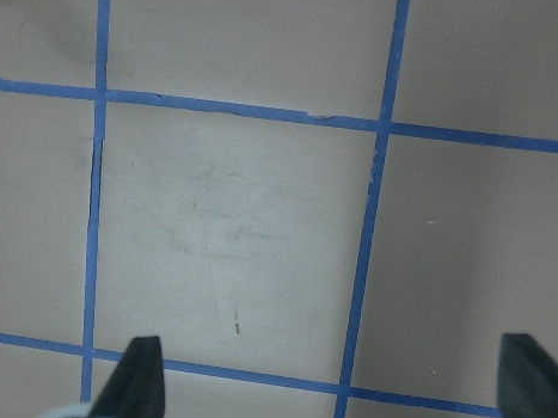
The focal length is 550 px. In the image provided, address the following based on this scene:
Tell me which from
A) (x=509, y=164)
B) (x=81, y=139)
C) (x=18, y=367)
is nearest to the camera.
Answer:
(x=509, y=164)

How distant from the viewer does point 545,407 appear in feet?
0.369

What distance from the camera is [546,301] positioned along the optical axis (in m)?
0.469

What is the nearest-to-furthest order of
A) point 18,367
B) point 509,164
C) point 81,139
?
point 509,164
point 81,139
point 18,367

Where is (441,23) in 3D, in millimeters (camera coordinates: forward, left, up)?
(451, -132, 151)

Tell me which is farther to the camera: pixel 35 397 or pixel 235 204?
pixel 35 397

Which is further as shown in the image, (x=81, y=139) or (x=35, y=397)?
(x=35, y=397)

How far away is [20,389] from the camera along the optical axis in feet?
1.728

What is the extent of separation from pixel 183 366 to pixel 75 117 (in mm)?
243

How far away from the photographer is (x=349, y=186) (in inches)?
18.65

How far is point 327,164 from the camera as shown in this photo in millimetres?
473

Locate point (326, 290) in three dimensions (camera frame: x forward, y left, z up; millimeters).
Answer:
(487, -42, -72)

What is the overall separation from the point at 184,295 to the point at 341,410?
0.176 m

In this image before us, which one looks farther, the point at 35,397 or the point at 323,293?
the point at 35,397

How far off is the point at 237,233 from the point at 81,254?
5.69 inches

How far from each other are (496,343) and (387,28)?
28.4cm

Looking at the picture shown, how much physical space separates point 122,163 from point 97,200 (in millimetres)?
41

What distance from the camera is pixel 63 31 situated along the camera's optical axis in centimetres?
47.9

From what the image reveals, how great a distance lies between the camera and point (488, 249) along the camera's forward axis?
46.9 centimetres

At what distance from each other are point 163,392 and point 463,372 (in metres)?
0.410

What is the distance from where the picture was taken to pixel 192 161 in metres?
0.484

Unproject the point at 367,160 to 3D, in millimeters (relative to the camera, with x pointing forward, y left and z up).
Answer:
(470, -75, 41)

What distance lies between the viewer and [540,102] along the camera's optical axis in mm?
451
